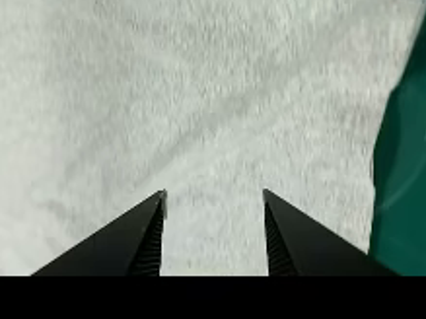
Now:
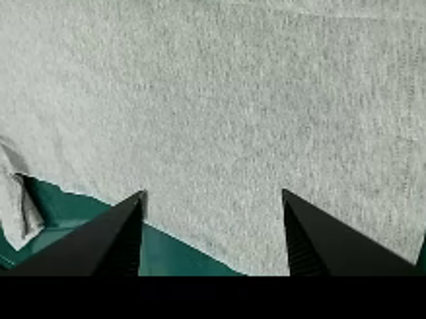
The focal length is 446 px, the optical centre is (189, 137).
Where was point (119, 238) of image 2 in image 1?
on the gripper
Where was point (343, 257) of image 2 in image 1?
on the gripper
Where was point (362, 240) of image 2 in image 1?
on the gripper
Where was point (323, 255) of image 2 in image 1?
on the gripper
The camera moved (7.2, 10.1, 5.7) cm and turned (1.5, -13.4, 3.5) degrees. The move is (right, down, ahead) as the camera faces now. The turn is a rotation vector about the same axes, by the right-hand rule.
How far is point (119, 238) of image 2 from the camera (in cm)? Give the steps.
Match in image 1: it moves with the camera, so can't triangulate
Depth by eye ≈ 13.3 cm
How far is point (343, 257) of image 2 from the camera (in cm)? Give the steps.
Match in image 1: it moves with the camera, so can't triangulate
Depth by eye ≈ 11.1 cm
